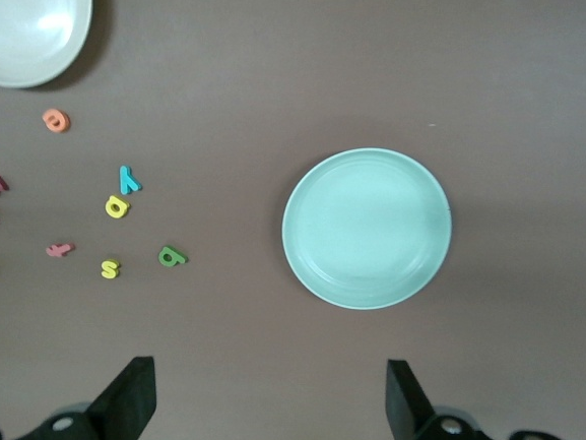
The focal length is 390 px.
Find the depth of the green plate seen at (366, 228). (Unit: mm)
It's about 484 mm away.
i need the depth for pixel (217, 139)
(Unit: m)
Maybe 0.473 m.
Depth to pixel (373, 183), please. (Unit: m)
Pixel (373, 183) sits about 0.468 m away.
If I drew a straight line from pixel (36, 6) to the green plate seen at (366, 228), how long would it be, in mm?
About 452 mm, straight-line.
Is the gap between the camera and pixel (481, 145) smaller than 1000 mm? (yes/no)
yes
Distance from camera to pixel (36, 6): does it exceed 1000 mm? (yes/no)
no
